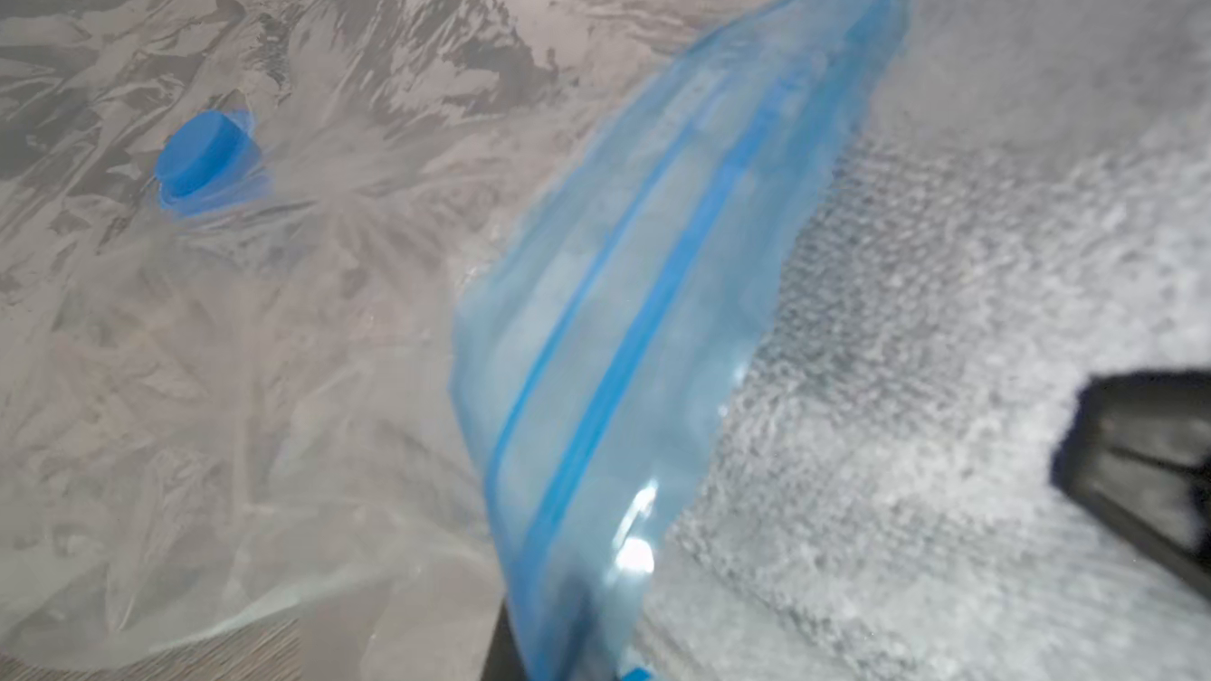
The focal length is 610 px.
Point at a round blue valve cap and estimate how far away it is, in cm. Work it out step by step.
Location: (201, 163)
Edge pixels: (157, 180), (237, 124)
Span in pixels = √((237 - 157)² + (180 - 124)²) = 98 px
Physical span ≈ 4.8 cm
Distance from the camera = focal length · physical span / span in pixels = 610 · 4.8 / 98 = 29.9 cm
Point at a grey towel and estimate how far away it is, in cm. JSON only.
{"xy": [1062, 128], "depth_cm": 7.2}
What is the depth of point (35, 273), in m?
0.297
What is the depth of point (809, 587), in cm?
9.3
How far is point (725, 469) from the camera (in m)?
0.097
